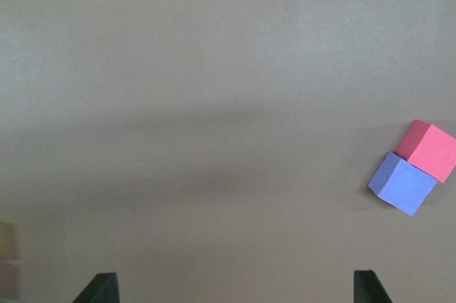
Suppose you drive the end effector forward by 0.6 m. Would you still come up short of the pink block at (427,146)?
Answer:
No.
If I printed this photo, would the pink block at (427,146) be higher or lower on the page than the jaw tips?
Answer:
Higher.
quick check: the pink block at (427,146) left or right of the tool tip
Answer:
right
